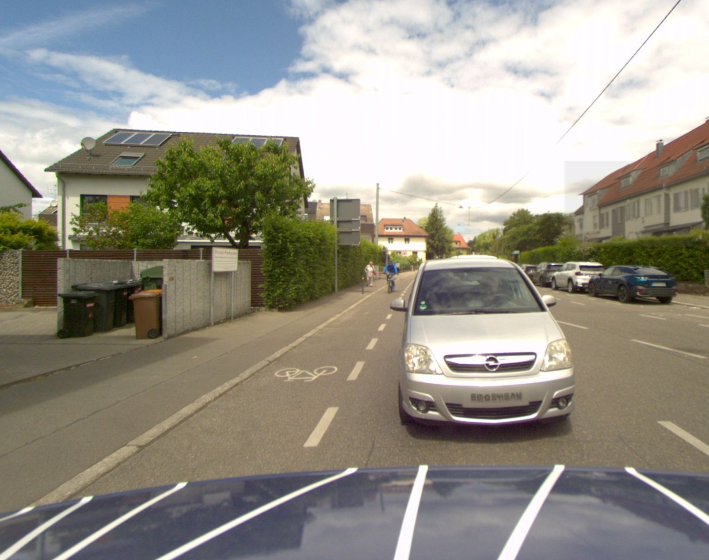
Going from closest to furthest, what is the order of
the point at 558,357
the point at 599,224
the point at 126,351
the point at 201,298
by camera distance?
1. the point at 558,357
2. the point at 126,351
3. the point at 201,298
4. the point at 599,224

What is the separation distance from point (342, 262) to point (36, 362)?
47.1ft

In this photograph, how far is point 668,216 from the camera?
1136 inches

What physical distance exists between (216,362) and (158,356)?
4.32 ft

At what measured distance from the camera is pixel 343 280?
73.1 ft

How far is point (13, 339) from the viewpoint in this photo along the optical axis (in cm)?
1025

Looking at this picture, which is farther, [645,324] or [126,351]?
[645,324]

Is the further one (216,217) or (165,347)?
(216,217)

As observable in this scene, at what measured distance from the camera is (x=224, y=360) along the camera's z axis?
7728mm

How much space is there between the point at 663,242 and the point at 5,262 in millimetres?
25518

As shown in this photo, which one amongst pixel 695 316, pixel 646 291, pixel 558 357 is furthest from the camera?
pixel 646 291

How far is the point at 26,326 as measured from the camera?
11921 mm

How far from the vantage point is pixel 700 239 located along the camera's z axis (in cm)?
1438

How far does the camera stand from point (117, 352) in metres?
8.47

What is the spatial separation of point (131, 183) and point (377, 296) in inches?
641

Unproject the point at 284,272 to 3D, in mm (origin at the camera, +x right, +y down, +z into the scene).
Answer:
(-2012, -248, 12950)

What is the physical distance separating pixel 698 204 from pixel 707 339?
25.3 meters

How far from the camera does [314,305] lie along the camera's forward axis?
52.0 ft

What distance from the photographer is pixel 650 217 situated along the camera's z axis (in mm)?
31600

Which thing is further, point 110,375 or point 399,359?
point 110,375

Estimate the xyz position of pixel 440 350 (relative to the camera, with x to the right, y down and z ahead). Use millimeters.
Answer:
(793, 631, 3542)

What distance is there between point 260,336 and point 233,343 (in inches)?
31.5

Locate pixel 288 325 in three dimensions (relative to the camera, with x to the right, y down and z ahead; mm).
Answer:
(-1632, 1218, 11276)
